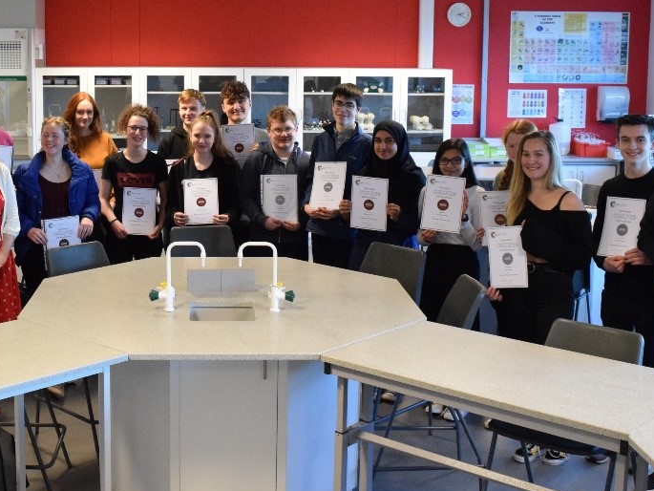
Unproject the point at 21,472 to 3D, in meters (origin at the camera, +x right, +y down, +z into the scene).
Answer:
(-1.30, 0.97, 3.88)

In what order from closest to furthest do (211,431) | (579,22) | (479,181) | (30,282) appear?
(211,431) → (30,282) → (479,181) → (579,22)

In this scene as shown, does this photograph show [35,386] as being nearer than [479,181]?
Yes

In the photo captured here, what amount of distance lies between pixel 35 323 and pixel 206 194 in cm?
187

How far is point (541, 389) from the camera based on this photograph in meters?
3.27

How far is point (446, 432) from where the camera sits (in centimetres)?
527

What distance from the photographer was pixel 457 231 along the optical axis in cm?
533

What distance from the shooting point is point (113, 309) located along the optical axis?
4.04 m

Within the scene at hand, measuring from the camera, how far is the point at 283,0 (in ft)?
32.4

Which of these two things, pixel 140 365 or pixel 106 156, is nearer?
pixel 140 365

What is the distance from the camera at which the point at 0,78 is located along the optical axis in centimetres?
909

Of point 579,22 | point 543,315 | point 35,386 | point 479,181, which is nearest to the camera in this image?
point 35,386

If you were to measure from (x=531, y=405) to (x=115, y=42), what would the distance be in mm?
7795

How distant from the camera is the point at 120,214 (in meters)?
5.72

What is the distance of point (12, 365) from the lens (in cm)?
327

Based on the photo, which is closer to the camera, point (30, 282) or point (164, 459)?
point (164, 459)

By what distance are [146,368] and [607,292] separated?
91.9 inches

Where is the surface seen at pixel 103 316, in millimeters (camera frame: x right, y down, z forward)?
(-961, 308, 3932)

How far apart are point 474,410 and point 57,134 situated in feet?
10.3

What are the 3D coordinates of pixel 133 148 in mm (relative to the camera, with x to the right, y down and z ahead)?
(-1203, -601, 5641)

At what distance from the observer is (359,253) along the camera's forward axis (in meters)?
5.72

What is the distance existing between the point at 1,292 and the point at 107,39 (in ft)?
18.3

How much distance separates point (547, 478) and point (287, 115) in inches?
96.5
